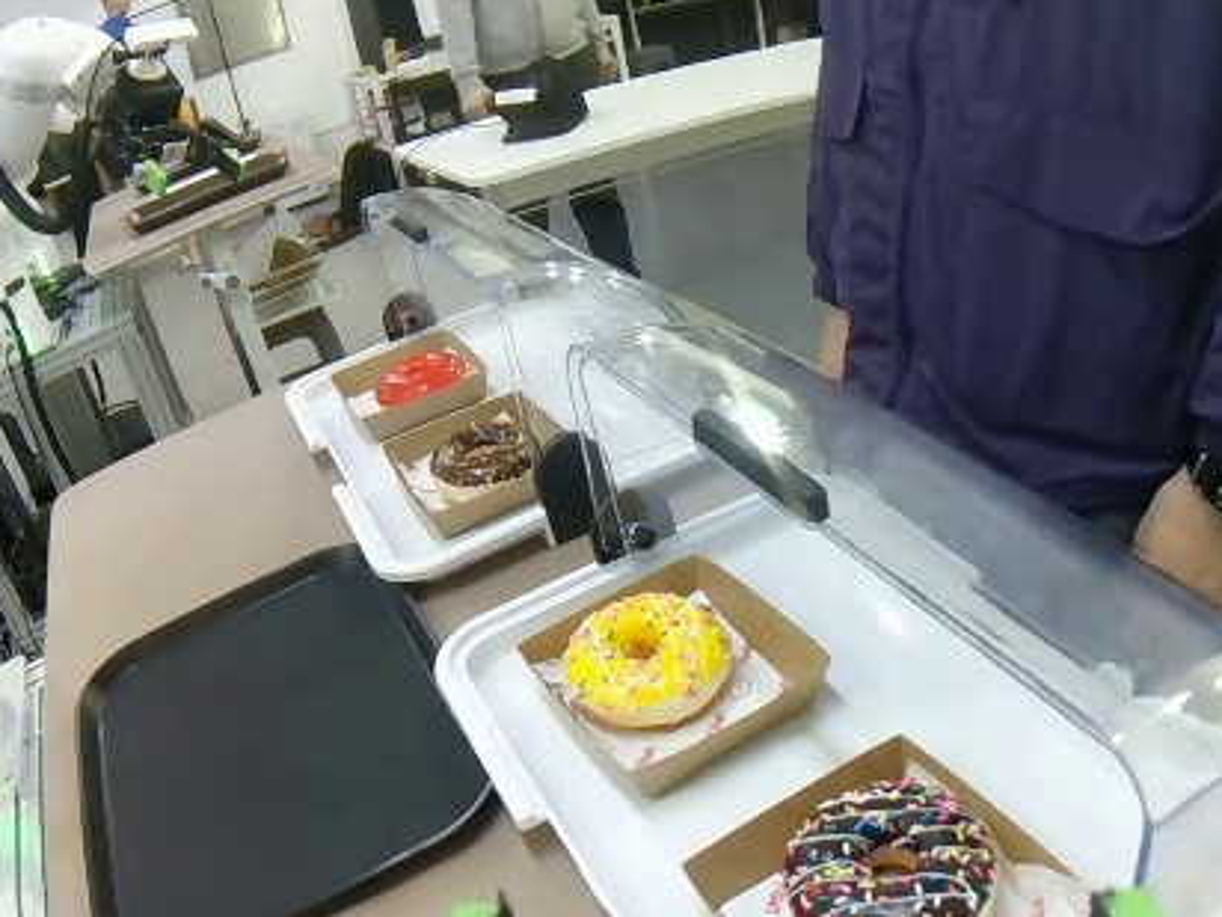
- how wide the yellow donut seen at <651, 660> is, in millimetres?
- Width-wise, the yellow donut seen at <651, 660> comes in at 94 millimetres.
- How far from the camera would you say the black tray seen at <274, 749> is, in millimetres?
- The range from the camera to the black tray seen at <274, 749> is 624 millimetres.
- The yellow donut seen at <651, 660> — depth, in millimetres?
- Along the camera's viewing axis, the yellow donut seen at <651, 660> is 585 millimetres out.
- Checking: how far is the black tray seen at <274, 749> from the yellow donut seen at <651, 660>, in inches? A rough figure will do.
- The Euclidean distance from the black tray seen at <274, 749> to the yellow donut seen at <651, 660> measures 10 inches.
